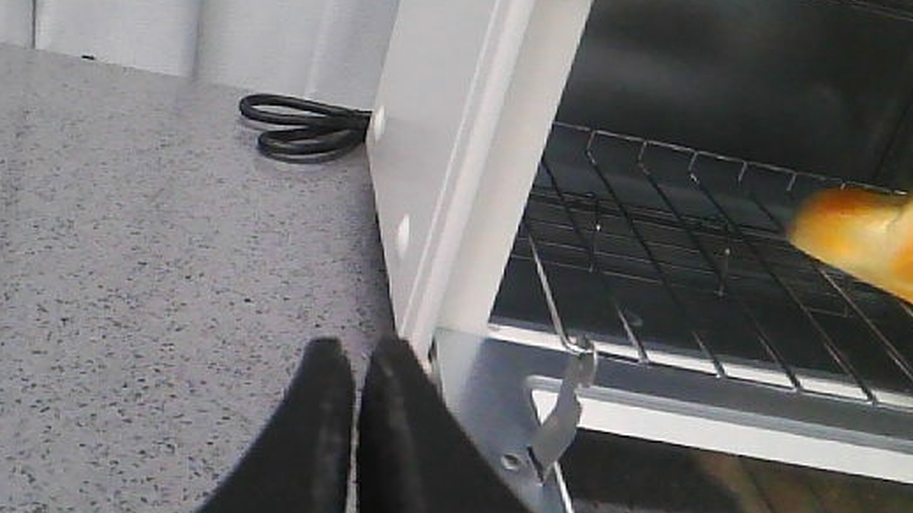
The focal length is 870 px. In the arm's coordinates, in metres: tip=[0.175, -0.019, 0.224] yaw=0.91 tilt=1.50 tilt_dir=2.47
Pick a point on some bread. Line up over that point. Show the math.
Bread: at (864, 233)
Spot straight below the gripper: below the image
Error right in the image ≈ 0.182 m
Error up in the image ≈ 0.168 m
Image right, in the arm's axes = (cos(yaw), sin(yaw)) = (cos(0.91), sin(0.91)) = (0.614, 0.790)
Image up, in the arm's axes = (-sin(yaw), cos(yaw)) = (-0.790, 0.614)
Move = error right * image right + error up * image up = 0.182 * (0.614, 0.790) + 0.168 * (-0.790, 0.614) = (-0.021, 0.247) m
Goal = tip + move = (0.175, -0.019) + (-0.021, 0.247) = (0.154, 0.228) m
Distance to move = sqrt((-0.021)^2 + 0.247^2) = 0.248 m
Lined up before the move (within 0.02 m)? 0.248 >= 0.02, so no
